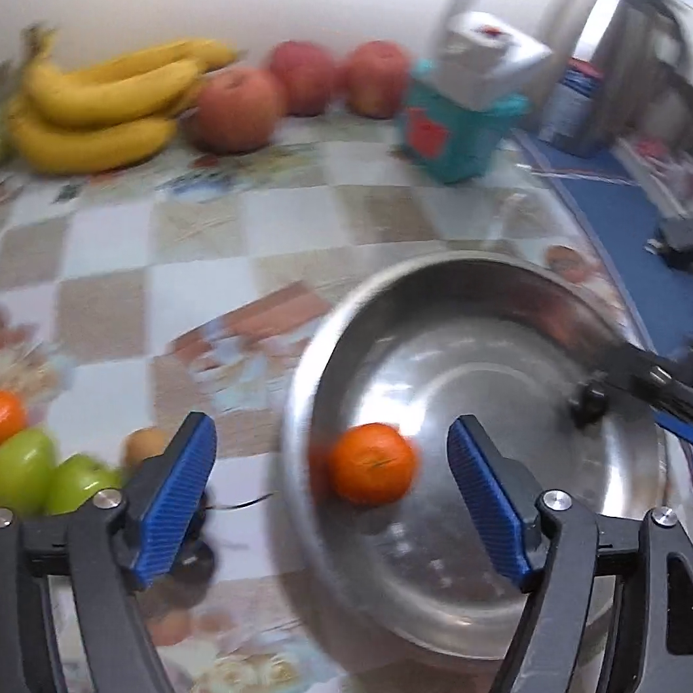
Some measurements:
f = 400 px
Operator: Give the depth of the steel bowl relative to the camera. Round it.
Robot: The camera is 9 inches from the steel bowl.
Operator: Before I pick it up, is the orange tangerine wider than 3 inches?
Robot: No.
